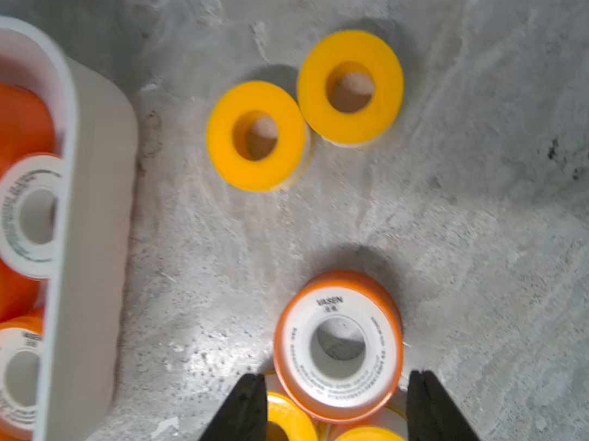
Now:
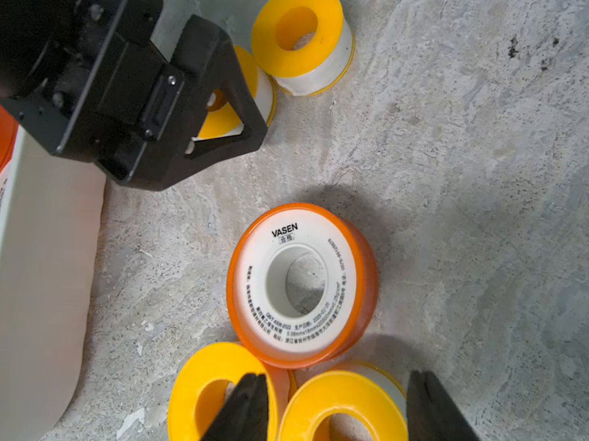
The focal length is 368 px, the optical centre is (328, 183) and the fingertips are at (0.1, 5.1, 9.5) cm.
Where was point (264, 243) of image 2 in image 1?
[308, 308]
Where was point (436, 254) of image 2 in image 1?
[455, 326]
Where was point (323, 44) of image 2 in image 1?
[379, 116]
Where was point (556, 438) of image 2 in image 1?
out of view
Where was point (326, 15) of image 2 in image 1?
[384, 80]
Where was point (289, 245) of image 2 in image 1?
[332, 315]
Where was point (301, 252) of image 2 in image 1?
[338, 313]
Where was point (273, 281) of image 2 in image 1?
[312, 338]
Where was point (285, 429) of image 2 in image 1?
out of view
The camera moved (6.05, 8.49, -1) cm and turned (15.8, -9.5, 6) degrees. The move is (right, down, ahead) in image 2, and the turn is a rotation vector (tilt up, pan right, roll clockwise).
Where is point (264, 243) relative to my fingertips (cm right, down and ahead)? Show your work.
In image 1: (308, 308)
Lens distortion: small
With the camera's turn undone = (308, 308) rotated by (-15.8, 9.5, -6) degrees = (392, 437)
Shift in y = 437 - 243 = 194 px
Pixels from centre = 437 - 183 = 254 px
Depth = (focal length * move down - pixels from centre * move ahead) / shift = (368 * 8.49 - 254 * (-1)) / 194 = (3124.32 - (-254)) / 194 = 3378.32 / 194 = 17.4 cm
Right of the camera ≈ -3.1 cm
Down from the camera ≈ 2.6 cm
Offset = (right, down, depth) - fingertips = (-3.1, 2.6, 17.4) - (0.1, 5.1, 9.5) = (-3.2, -2.5, 7.9) cm
Would the fingertips close on that exact spot? no
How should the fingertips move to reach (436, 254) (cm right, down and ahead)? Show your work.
In image 1: (455, 326)
Lens distortion: small
With the camera's turn undone = (455, 326) rotated by (-15.8, 9.5, -6) degrees = (583, 458)
Shift in y = 458 - 254 = 204 px
Pixels from centre = 458 - 183 = 275 px
Depth = (focal length * move down - pixels from centre * move ahead) / shift = (368 * 8.49 - 275 * (-1)) / 204 = (3124.32 - (-275)) / 204 = 3399.32 / 204 = 16.7 cm
Right of the camera ≈ 4.9 cm
Down from the camera ≈ 3.0 cm
Offset = (right, down, depth) - fingertips = (4.9, 3.0, 16.7) - (0.1, 5.1, 9.5) = (4.8, -2.1, 7.2) cm
Would the fingertips close on that exact spot? no
